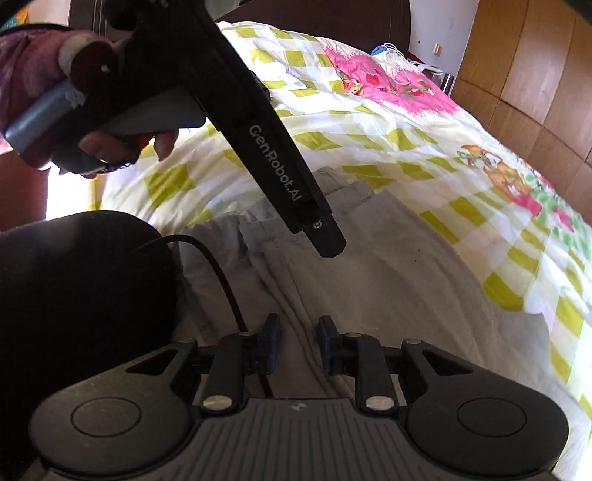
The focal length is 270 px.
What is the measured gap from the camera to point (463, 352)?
156mm

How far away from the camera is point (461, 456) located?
0.116 ft

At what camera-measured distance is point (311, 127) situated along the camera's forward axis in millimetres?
418

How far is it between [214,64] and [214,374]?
9.4cm

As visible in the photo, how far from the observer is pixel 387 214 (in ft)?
0.72

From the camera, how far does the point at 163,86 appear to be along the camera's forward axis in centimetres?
8.4

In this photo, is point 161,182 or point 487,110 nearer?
point 161,182

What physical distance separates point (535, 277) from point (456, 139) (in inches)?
24.34

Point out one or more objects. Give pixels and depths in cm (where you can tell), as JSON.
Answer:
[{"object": "cable", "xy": [221, 278]}, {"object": "pants", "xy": [389, 281], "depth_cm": 18.7}]

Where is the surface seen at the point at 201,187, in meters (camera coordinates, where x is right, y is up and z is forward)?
(-0.106, 0.076, 0.282)

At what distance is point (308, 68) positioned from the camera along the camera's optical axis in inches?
25.43

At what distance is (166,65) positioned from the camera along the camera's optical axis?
7.8cm

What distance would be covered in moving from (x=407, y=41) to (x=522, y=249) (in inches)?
56.31

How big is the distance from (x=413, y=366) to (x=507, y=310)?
0.23 m

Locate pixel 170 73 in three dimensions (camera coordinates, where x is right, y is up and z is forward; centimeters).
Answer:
(-4.9, 7.0, 7.9)

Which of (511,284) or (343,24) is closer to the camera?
(511,284)

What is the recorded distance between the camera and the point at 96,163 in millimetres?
119

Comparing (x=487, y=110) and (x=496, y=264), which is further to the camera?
(x=487, y=110)
